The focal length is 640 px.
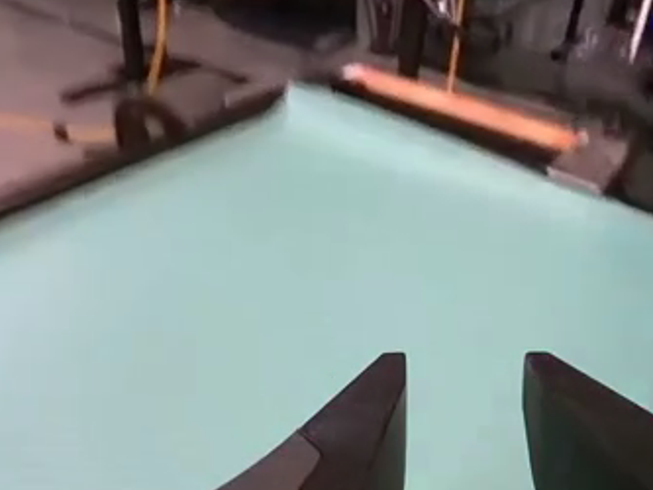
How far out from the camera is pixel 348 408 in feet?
0.26

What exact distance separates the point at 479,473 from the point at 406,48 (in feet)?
7.24

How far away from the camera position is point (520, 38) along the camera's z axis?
13.866ft

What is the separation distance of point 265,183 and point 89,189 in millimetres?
136

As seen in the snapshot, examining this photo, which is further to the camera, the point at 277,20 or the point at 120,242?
the point at 277,20

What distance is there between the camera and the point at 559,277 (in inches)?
18.11

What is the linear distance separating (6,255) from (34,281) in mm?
36

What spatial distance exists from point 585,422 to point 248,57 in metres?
3.68

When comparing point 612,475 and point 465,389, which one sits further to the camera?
point 465,389

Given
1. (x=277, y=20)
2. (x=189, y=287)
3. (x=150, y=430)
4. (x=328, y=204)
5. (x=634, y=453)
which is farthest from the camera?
(x=277, y=20)

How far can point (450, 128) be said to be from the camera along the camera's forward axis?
653 millimetres

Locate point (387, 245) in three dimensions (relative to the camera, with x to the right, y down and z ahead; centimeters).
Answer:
(4.7, 0.1, 48.2)

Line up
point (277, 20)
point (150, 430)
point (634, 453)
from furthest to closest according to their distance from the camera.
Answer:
1. point (277, 20)
2. point (150, 430)
3. point (634, 453)

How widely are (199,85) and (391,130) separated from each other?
290.7 cm

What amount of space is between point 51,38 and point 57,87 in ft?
2.58

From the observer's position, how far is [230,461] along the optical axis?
312 millimetres

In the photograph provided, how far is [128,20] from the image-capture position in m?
3.14

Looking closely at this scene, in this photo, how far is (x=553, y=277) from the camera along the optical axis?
460 millimetres

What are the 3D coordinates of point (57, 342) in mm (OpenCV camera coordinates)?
(-149, 55, 374)

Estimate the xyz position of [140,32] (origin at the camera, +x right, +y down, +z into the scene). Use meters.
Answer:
(-0.876, -1.015, 3.187)

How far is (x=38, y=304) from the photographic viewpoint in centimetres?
40.1

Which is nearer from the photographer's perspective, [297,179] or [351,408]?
[351,408]

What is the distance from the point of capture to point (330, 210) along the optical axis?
20.43 inches
